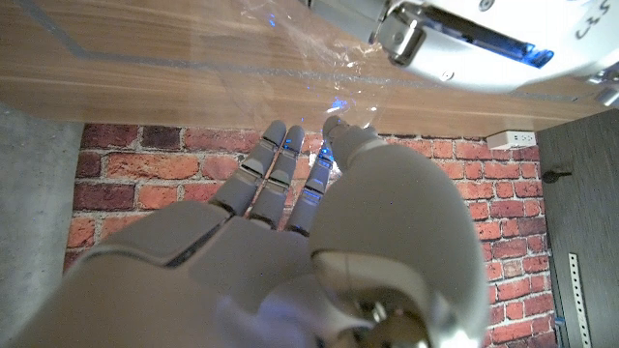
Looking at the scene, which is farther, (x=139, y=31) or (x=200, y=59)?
(x=200, y=59)

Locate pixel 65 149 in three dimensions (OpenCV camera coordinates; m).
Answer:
(-0.570, -0.068, 0.493)

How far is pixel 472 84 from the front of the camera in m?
0.11

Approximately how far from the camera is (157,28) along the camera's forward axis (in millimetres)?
267

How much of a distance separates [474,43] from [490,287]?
96.8cm

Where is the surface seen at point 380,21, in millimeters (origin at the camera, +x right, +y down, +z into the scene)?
(33, -71, 104)

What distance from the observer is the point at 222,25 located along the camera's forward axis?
0.27 meters

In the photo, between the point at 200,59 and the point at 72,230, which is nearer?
the point at 200,59

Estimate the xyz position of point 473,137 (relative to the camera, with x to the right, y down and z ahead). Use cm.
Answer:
(60.5, -15.2, 81.1)

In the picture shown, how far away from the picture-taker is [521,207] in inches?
33.18

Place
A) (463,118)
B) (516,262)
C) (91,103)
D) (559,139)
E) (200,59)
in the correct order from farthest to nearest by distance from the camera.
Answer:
(559,139) → (516,262) → (463,118) → (91,103) → (200,59)

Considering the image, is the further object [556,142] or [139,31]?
[556,142]

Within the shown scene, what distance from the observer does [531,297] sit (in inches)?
32.18

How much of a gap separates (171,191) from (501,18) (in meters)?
0.62

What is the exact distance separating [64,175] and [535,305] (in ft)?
4.99

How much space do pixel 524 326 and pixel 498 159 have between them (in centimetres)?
58.4

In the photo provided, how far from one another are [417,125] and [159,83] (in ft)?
2.12

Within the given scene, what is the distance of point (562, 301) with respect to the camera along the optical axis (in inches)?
62.15

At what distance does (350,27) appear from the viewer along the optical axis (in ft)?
0.36

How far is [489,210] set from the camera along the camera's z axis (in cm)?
79.8

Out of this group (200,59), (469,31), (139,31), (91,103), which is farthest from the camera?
(91,103)

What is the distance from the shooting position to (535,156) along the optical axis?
892mm

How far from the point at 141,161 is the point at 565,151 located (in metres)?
2.45
